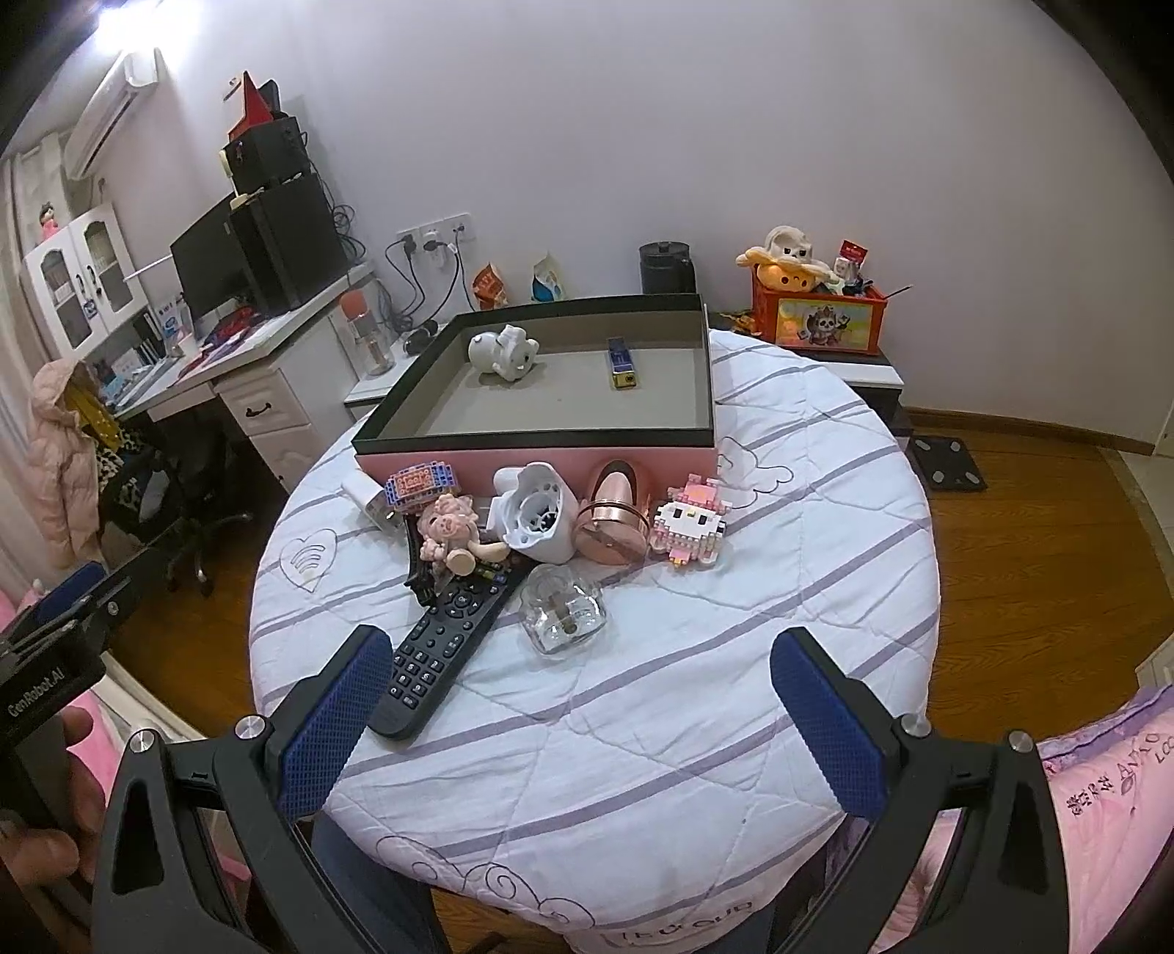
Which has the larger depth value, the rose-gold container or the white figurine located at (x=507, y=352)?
white figurine

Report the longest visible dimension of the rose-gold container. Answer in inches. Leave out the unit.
2.7

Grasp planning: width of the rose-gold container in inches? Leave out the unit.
1.6

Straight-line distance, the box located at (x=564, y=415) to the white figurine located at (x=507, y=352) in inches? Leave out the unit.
3.8

